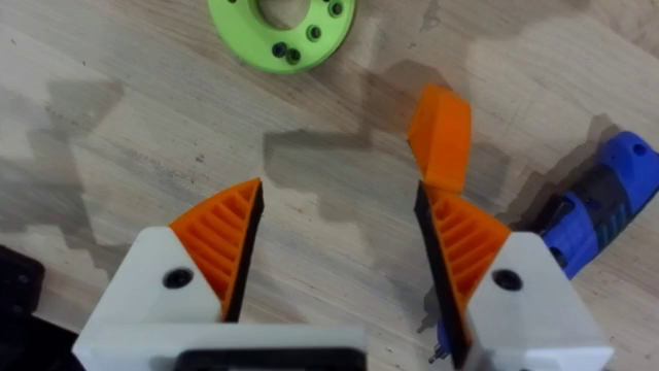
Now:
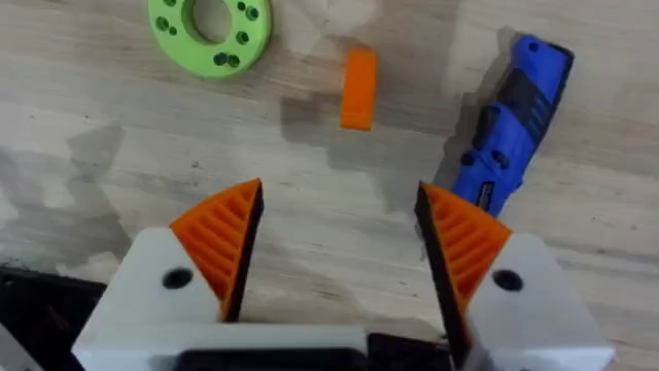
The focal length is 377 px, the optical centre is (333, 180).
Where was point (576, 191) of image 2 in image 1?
[605, 304]
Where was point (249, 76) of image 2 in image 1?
[300, 78]
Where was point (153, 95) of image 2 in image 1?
[177, 63]
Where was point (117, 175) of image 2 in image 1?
[99, 143]
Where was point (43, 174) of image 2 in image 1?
[3, 114]
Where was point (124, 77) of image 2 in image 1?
[147, 31]
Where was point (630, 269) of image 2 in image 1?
out of view
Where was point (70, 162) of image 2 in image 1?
[43, 110]
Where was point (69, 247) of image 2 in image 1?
[8, 208]
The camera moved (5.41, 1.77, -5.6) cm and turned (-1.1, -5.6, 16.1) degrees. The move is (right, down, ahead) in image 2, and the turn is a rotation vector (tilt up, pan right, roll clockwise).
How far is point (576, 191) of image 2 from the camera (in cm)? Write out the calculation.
Same point in image 1: (605, 304)
Lens distortion: small
Corrected for the turn = (605, 304) rotated by (1.1, 5.6, -16.1) degrees = (689, 214)
Disparity in x = 689 - 576 = 113 px
Pixels from centre = 689 - 333 = 356 px
Depth = (focal length * move right - pixels from centre * move ahead) / disparity = (377 * 5.41 - 356 * (-5.6)) / 113 = (2039.57 - (-1993.6)) / 113 = 4033.17 / 113 = 35.7 cm
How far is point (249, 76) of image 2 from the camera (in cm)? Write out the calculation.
Same point in image 1: (300, 78)
Lens distortion: small
Corrected for the turn = (300, 78) rotated by (1.1, 5.6, -16.1) degrees = (308, 79)
Disparity in x = 308 - 249 = 59 px
Pixels from centre = 308 - 333 = -25 px
Depth = (focal length * move right - pixels from centre * move ahead) / disparity = (377 * 5.41 - (-25) * (-5.6)) / 59 = (2039.57 - 140) / 59 = 1899.57 / 59 = 32.2 cm
